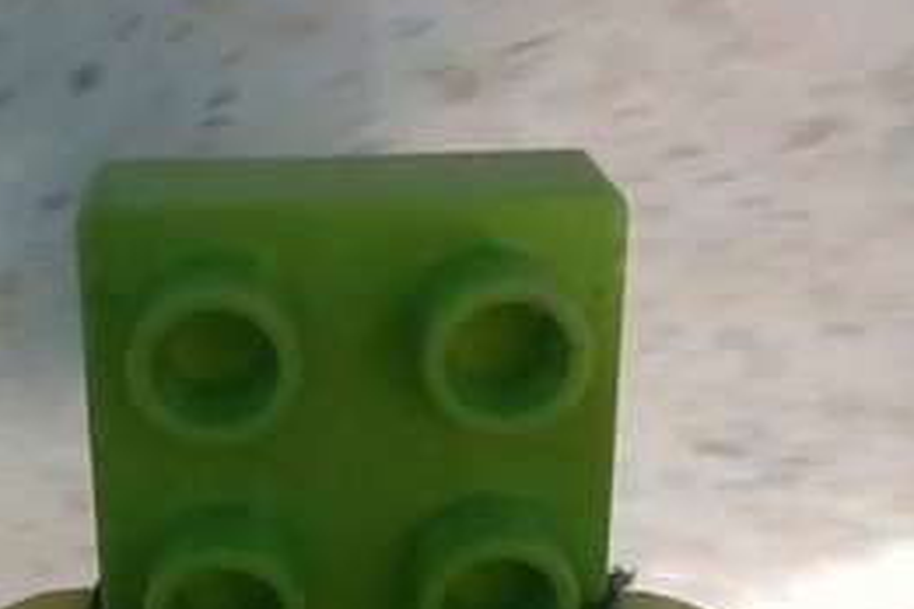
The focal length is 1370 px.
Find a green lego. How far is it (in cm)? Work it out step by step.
Pixel: (351, 358)
Endpoints: (103, 588), (604, 588)
Span in pixels = 604 - 103 = 501 px
True span ≈ 3.0 cm
Depth = focal length × true span / span in pixels = 1370 × 3.0 / 501 = 8.2 cm
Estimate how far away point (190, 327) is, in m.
0.077
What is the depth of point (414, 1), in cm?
14.4
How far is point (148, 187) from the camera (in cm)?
8.0
